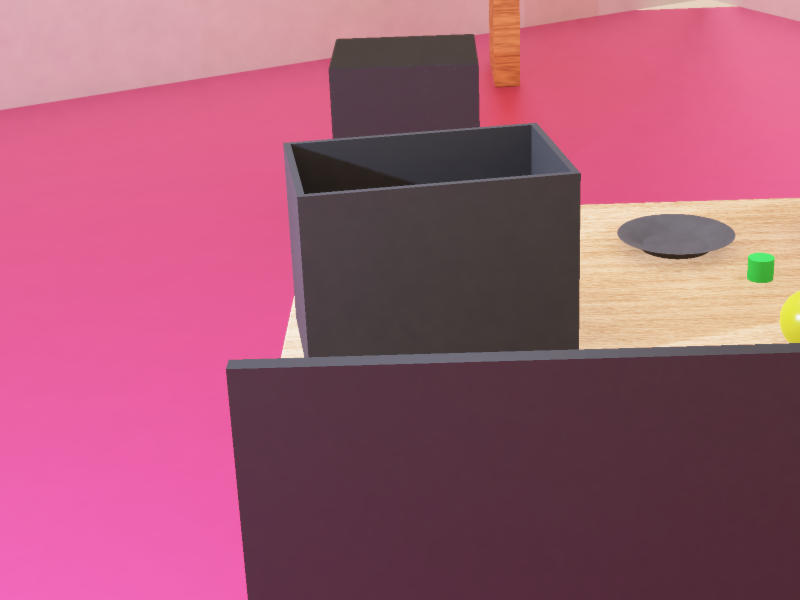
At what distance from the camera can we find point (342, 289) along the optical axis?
152.8 centimetres

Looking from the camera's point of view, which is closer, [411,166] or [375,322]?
[375,322]

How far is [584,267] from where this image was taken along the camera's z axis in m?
1.861

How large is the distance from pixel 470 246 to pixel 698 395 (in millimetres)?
336

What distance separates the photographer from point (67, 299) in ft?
11.221

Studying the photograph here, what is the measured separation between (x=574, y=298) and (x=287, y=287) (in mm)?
1920

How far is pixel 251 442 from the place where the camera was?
132.2cm

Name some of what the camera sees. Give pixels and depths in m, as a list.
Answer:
- cylinder [760,267]: 1.782 m

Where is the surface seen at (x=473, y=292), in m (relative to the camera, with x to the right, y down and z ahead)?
(0.079, -0.008, 1.551)

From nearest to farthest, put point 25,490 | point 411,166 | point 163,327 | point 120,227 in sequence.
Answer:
point 411,166, point 25,490, point 163,327, point 120,227

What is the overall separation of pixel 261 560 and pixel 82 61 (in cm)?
405.1

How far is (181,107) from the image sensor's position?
4996mm

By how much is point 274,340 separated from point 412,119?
781 millimetres

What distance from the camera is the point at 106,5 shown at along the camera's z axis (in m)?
5.113

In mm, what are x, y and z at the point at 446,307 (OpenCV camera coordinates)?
(50, 8, 1553)

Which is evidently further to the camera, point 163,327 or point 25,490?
point 163,327

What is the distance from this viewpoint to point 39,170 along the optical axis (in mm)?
4382

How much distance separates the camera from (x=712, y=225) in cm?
194.2
